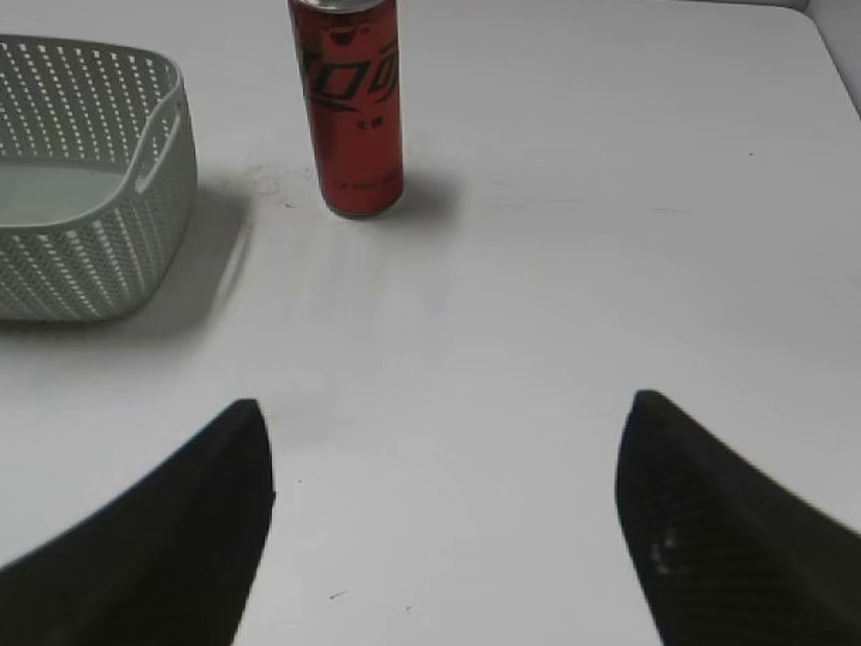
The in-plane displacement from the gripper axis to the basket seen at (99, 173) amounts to 22.2 centimetres left and 3.7 centimetres down.
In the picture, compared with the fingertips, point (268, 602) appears lower.
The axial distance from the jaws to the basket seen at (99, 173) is 35.9 centimetres.
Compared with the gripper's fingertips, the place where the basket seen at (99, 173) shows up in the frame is higher.
